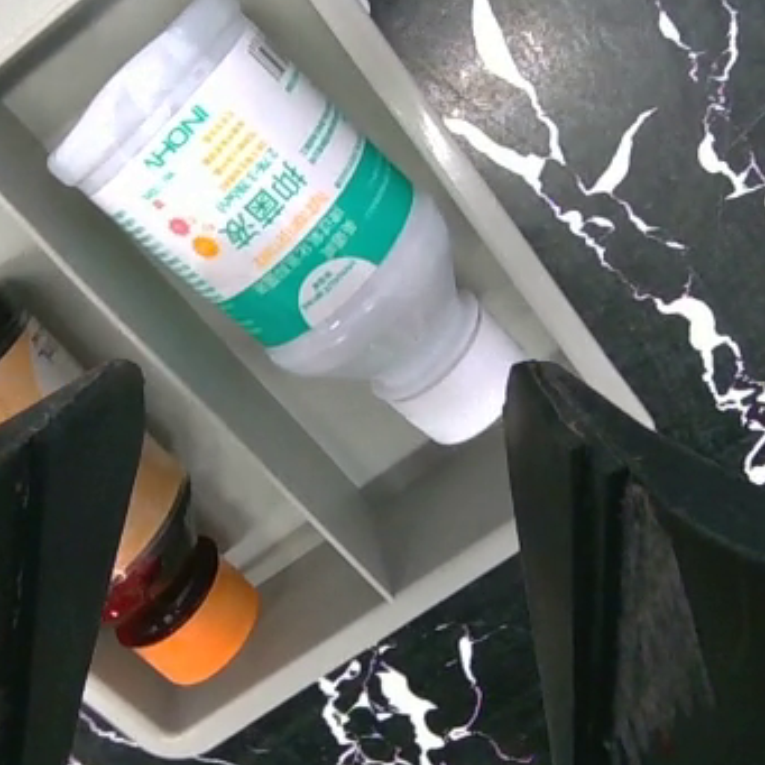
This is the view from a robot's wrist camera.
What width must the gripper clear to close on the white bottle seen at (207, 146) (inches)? ~1.6 in.
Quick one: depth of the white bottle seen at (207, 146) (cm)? ~14.2 cm.
